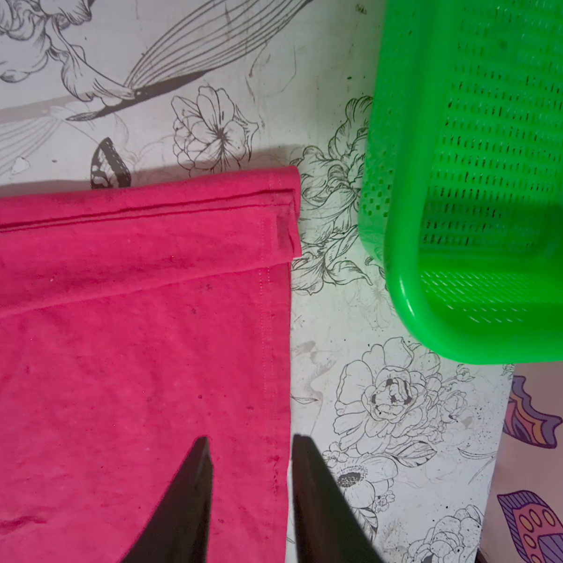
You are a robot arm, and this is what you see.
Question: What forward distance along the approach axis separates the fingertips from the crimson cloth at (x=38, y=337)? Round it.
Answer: About 0.10 m

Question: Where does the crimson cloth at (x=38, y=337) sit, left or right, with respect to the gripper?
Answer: Left

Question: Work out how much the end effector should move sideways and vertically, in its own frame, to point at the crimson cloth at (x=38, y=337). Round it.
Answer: Left: 0.14 m, down: 0.04 m

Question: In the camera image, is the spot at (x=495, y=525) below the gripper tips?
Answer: Yes

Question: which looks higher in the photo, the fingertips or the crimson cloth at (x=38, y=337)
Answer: The crimson cloth at (x=38, y=337)

